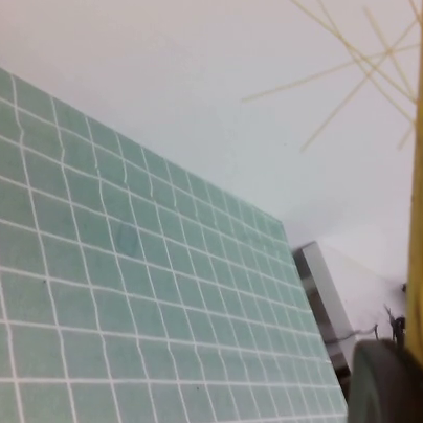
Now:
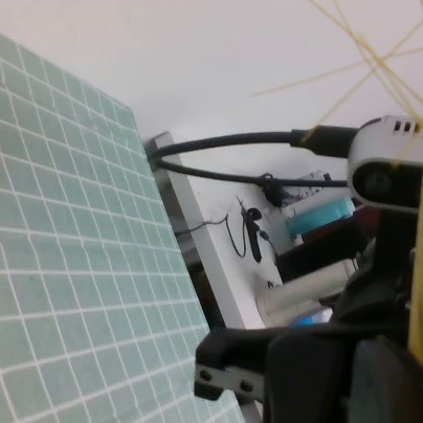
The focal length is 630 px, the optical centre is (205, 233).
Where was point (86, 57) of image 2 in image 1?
[244, 178]
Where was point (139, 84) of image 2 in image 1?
[291, 200]
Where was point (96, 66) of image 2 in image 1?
[253, 186]
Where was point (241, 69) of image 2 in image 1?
[391, 183]
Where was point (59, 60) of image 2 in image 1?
[220, 182]
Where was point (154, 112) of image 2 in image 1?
[304, 225]
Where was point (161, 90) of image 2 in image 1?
[312, 205]
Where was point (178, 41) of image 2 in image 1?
[330, 161]
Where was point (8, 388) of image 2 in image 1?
out of view
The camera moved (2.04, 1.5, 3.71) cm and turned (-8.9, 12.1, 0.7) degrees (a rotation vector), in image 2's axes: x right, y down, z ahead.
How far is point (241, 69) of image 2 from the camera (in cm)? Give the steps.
Match in image 1: (391, 183)
Lens distortion: small
With the camera's turn undone = (391, 183) rotated by (8.9, -12.1, -0.7) degrees = (254, 85)
Disparity in y = 85 - 69 = 16 px
Pixels from centre = 85 - 233 = -148 px
Depth = (focal length * move down - pixels from centre * move ahead) / disparity = (630 * 1.5 - (-148) * 3.71) / 16 = (945 - (-549.08)) / 16 = 1494.08 / 16 = 93.4 cm
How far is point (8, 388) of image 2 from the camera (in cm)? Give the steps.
Match in image 1: out of view, so can't triangulate
Estimated depth: about 47.3 cm
